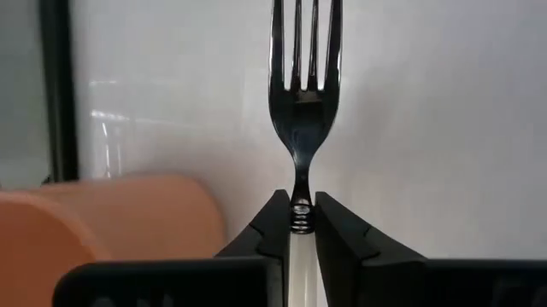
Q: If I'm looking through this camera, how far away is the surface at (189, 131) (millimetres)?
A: Maybe 258 mm.
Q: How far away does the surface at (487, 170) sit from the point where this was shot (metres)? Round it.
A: It's roughly 0.18 m from the lens.
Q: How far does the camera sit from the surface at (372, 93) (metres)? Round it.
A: Its depth is about 0.20 m.
